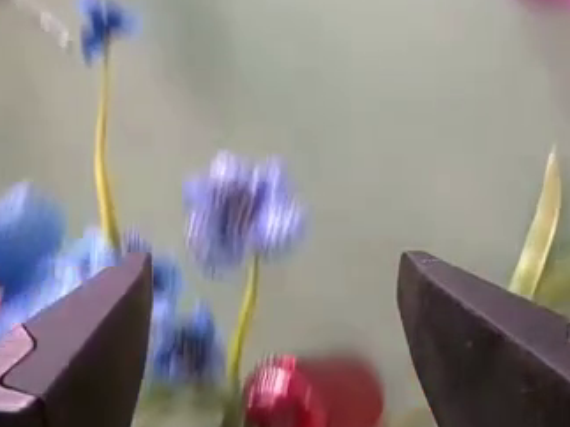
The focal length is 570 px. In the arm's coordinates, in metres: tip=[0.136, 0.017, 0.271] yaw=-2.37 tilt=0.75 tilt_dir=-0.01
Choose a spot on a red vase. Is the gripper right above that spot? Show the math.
Red vase: at (311, 399)
Going straight down, the gripper lands at: (513, 270)
Error right in the image ~ -0.095 m
Error up in the image ~ -0.071 m
Image right, in the arm's axes = (cos(yaw), sin(yaw)) = (cos(-2.37), sin(-2.37)) = (-0.717, -0.697)
Image up, in the arm's axes = (-sin(yaw), cos(yaw)) = (0.697, -0.717)
Move = error right * image right + error up * image up = -0.095 * (-0.717, -0.697) + (-0.071) * (0.697, -0.717) = (0.019, 0.117) m
Goal = tip + move = (0.136, 0.017) + (0.019, 0.117) = (0.155, 0.134) m
Length of the move = sqrt(0.019**2 + 0.117**2) = 0.119 m
Lined up (within 0.02 m)? 0.119 >= 0.02, so no
